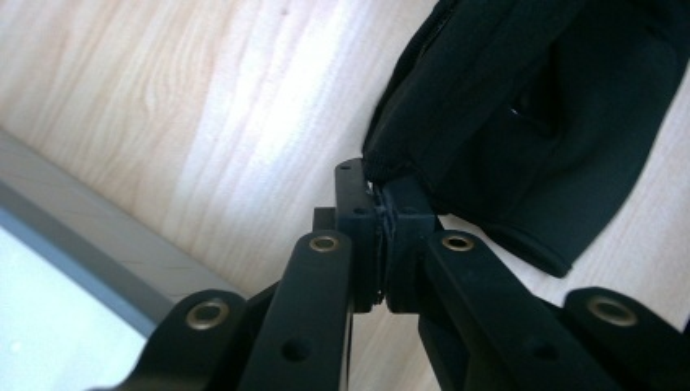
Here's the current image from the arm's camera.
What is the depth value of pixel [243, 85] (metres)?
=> approx. 0.192 metres
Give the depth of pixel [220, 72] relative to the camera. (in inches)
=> approx. 7.7 inches
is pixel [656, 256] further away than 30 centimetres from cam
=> no
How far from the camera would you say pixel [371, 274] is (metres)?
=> approx. 0.091 metres
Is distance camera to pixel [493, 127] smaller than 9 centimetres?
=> no
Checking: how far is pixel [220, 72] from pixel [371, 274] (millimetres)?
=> approx. 156 millimetres
